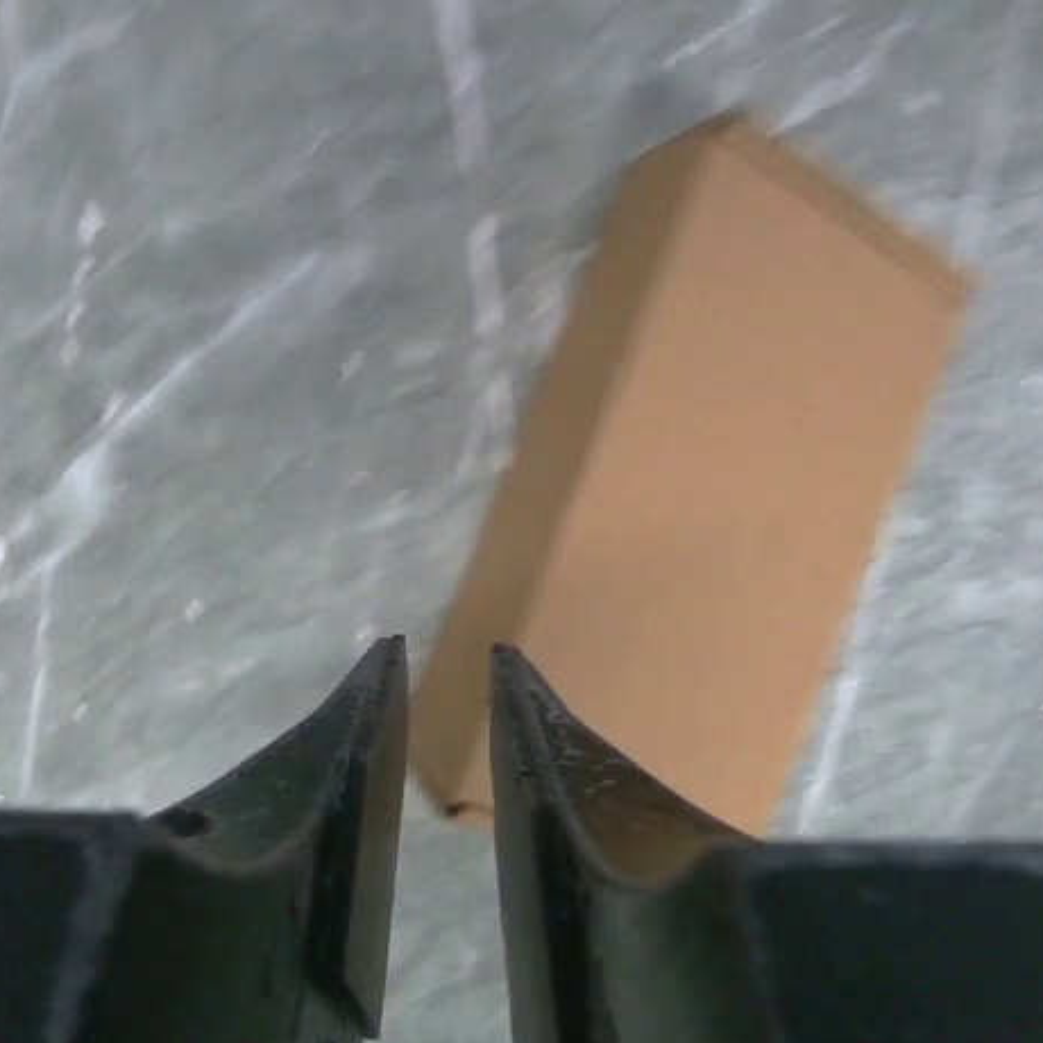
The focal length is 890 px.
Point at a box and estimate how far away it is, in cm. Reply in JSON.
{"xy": [726, 409], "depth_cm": 21.8}
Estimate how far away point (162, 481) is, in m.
0.225
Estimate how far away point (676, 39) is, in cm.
25.6
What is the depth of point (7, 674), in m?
0.219
